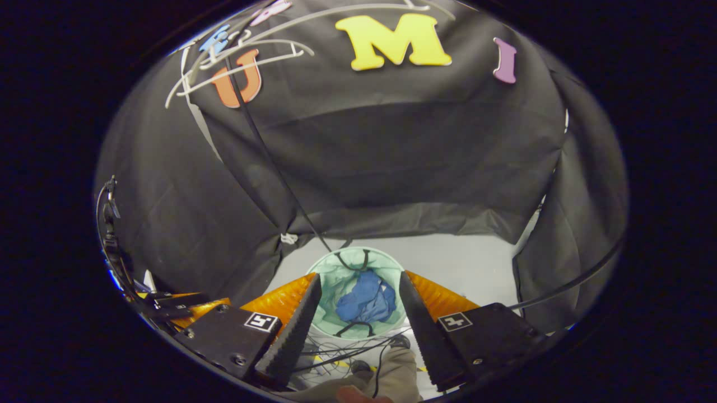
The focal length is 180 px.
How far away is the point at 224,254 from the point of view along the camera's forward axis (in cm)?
80.7

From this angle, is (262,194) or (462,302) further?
(262,194)

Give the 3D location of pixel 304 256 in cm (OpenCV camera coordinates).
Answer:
(-36.4, 37.8, 109.3)

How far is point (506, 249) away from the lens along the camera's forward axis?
2.544ft

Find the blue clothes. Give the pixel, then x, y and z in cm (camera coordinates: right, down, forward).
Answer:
(367, 303), at (2.8, 41.1, 57.6)

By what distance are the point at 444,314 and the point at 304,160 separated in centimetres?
79.3

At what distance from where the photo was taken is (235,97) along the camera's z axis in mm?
475

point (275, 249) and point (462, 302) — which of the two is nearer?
point (462, 302)

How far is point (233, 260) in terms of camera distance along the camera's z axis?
86.3 cm

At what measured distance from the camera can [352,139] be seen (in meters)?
0.66

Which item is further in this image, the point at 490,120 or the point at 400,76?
the point at 490,120

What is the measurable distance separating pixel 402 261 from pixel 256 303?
3.212 feet

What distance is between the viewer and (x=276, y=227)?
1.07 meters

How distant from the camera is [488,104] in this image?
0.45 metres

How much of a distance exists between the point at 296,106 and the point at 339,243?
0.97 m

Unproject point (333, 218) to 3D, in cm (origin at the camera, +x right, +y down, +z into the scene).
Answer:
(-16.6, 9.0, 112.0)

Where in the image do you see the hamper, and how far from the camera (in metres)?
(336, 269), 0.577 metres

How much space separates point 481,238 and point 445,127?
30.63 inches

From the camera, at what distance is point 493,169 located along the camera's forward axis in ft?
2.25
